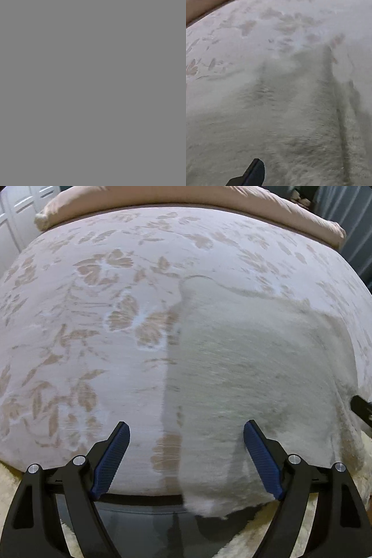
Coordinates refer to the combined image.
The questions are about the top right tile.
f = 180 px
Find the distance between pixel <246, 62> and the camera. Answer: Maybe 366 millimeters.
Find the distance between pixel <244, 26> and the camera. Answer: Maybe 494 millimeters.
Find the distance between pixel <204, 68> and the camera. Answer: Maybe 437 millimeters.
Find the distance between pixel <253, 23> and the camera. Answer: Maybe 480 millimeters.
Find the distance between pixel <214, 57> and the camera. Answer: Maybe 449 millimeters.
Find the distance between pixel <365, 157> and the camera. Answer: Maybe 163 millimeters.
